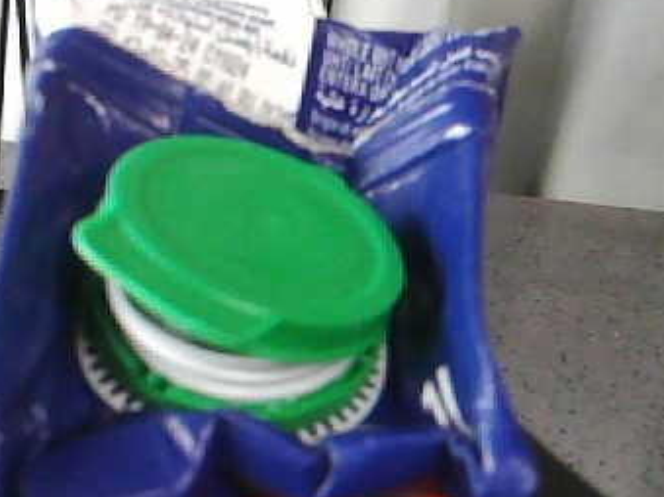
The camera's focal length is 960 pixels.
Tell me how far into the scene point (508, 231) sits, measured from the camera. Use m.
approx. 0.515m

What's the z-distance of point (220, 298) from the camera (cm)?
approx. 8.5cm

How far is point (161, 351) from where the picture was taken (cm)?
approx. 8.7cm

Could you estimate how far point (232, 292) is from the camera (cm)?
approx. 8.5cm

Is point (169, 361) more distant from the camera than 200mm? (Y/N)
N

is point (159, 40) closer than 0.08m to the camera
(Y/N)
N

